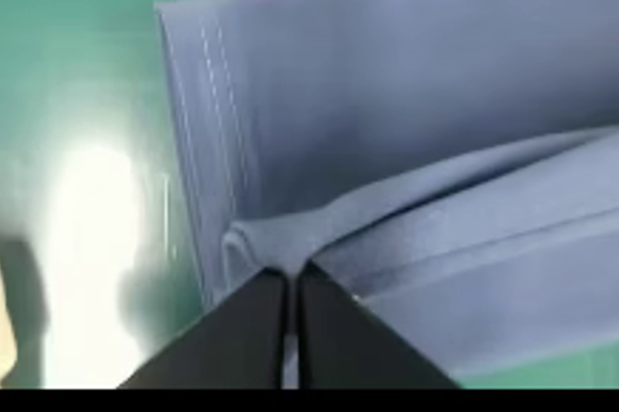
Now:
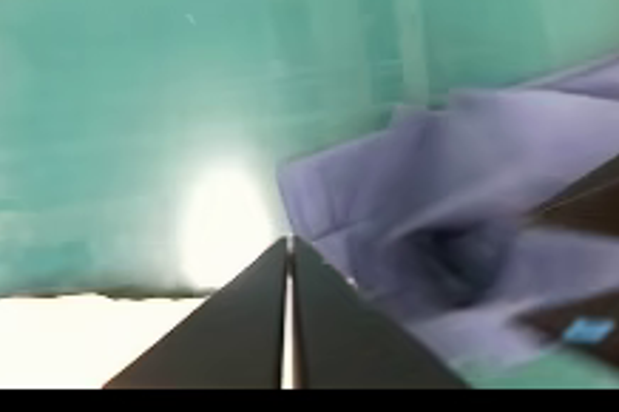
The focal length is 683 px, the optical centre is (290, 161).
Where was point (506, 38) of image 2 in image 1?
out of view
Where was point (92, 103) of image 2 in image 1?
out of view
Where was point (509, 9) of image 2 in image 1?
out of view
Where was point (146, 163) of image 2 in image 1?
out of view
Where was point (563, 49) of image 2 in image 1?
out of view
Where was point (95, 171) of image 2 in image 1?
out of view
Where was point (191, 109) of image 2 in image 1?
out of view
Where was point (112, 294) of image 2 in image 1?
out of view
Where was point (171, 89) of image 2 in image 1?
out of view
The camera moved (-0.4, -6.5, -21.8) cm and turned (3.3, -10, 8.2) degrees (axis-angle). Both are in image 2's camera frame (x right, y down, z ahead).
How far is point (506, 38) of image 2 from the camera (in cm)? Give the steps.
In image 1: out of view, so can't triangulate
Depth by eye ≈ 46.0 cm
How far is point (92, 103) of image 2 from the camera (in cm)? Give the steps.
In image 1: out of view, so can't triangulate
Depth by eye ≈ 48.0 cm
